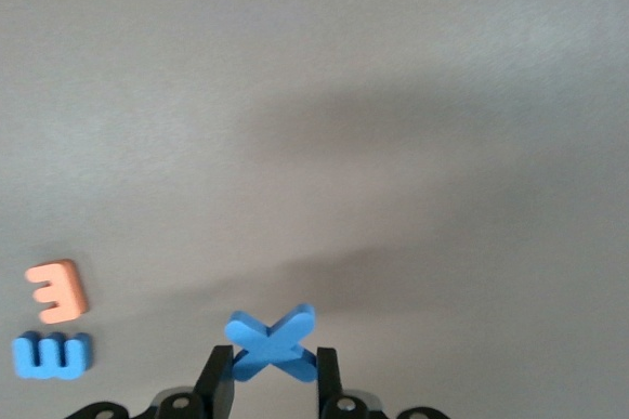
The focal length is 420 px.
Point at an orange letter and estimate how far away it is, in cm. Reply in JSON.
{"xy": [64, 290], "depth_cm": 21.5}
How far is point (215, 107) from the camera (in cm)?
20.3
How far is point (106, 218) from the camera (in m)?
0.21
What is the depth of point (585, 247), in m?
0.22
